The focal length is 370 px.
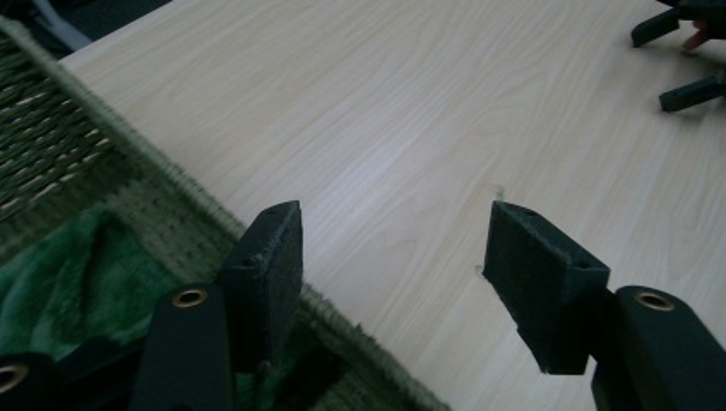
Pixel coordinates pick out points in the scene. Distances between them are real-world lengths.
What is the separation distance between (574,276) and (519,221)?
0.021m

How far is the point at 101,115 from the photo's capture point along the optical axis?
0.185m

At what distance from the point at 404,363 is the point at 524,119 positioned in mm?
243

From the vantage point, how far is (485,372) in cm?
23.5

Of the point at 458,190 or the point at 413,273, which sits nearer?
the point at 413,273

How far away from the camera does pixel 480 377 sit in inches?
9.20

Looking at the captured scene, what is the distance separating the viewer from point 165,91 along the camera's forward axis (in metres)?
0.333

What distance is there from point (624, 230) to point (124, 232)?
14.66 inches

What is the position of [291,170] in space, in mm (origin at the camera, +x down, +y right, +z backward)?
(-28, -57, -300)

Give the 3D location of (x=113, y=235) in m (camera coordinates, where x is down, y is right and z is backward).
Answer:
(0.020, -0.168, -0.249)

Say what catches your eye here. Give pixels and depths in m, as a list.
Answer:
- green cloth [69, 276]: 0.220 m

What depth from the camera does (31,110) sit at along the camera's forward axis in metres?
0.233

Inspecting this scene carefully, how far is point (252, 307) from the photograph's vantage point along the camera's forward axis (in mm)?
72

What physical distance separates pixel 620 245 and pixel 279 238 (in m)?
0.296

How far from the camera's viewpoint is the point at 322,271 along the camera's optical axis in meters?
0.260

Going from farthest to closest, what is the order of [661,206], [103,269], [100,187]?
[661,206] > [100,187] > [103,269]

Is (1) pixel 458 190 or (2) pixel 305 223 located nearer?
(2) pixel 305 223

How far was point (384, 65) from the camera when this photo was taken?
14.39 inches
